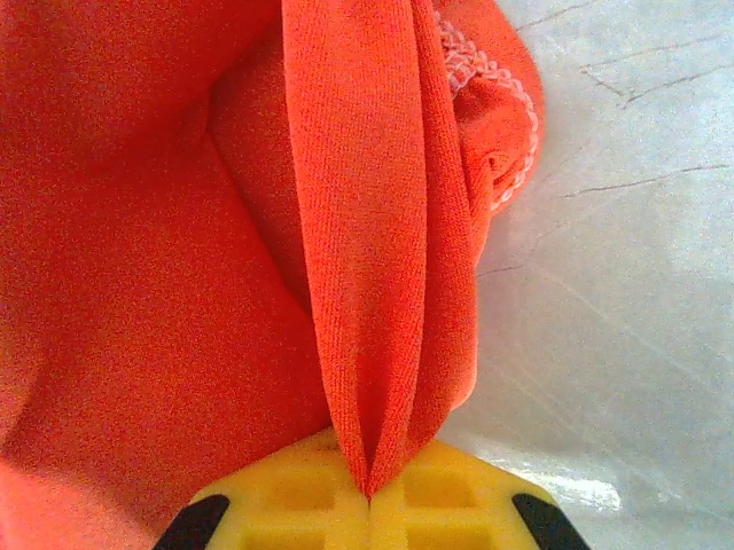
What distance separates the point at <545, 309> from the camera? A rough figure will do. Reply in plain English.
Along the camera's viewing axis, the point at <545, 309> is 3 in out.
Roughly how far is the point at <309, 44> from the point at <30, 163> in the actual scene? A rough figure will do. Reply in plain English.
The 3D distance between the point at <309, 44> and the point at <30, 163> comes to 2 in.
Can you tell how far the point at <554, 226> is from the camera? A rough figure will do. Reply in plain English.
Looking through the camera, the point at <554, 226> is about 3 in away.
